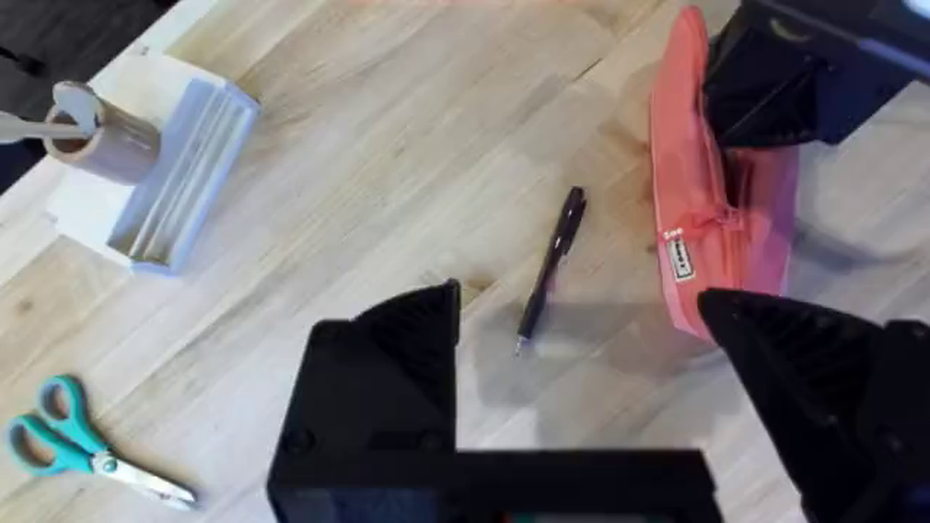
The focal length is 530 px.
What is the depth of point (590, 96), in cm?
44.8
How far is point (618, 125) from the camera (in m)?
0.44
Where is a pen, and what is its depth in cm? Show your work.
Position in the image: (550, 269)
Edges: (520, 352), (581, 188)
Apparent span = sqrt((581 - 520)^2 + (352 - 188)^2) = 175 px
Real span: about 14.0 cm
Depth = focal length * real span / apparent span = 530 * 14.0 / 175 = 42.4 cm
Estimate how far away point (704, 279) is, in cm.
33.5
